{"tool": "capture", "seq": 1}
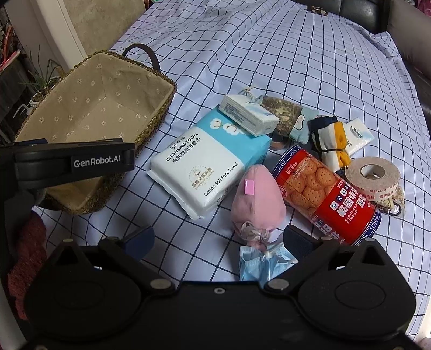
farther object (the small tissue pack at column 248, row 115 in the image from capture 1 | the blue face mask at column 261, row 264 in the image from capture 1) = small tissue pack
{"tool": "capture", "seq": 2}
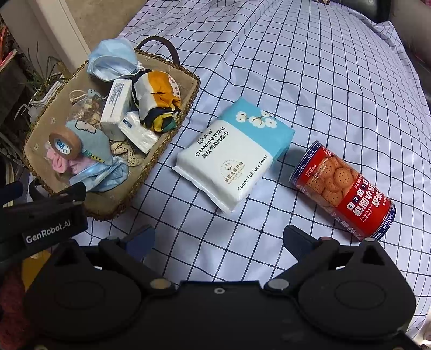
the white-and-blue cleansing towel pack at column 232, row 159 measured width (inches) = 3.8
